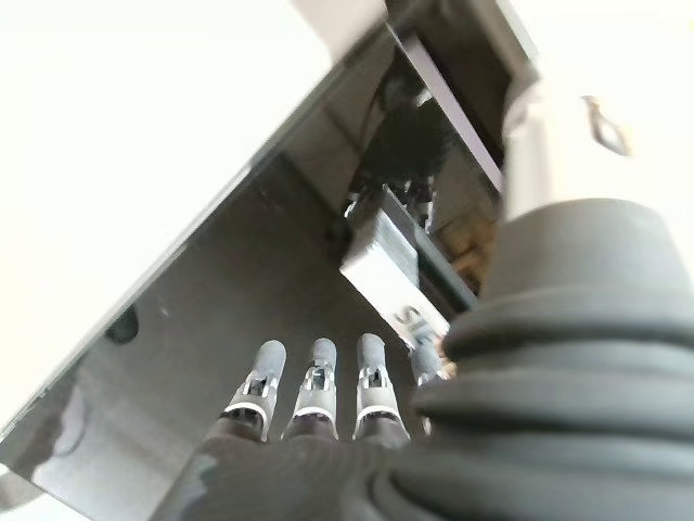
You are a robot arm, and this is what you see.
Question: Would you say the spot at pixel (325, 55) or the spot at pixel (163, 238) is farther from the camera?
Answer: The spot at pixel (163, 238)

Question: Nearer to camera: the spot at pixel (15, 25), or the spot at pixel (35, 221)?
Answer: The spot at pixel (15, 25)

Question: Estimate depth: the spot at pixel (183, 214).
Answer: 7.3 inches

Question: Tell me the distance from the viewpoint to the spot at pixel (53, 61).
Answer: 6.2 inches

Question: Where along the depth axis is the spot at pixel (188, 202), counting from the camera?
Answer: 7.1 inches

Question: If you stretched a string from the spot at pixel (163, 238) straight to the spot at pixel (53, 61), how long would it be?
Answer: 3.7 inches

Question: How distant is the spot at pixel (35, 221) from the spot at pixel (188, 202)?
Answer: 3.8 inches

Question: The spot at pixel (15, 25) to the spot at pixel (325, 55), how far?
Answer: 5.6 inches

